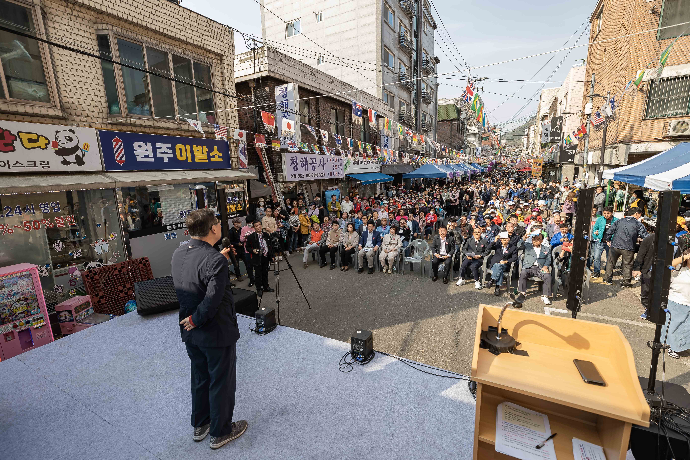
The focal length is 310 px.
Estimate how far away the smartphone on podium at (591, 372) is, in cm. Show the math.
Endpoints: (573, 359), (605, 385)
Physical span: about 28.2 cm
Apparent span = sqrt((605 - 573)^2 + (385 - 359)^2) = 41 px
Depth = focal length * physical span / apparent span = 310 * 28.2 / 41 = 213.2 cm
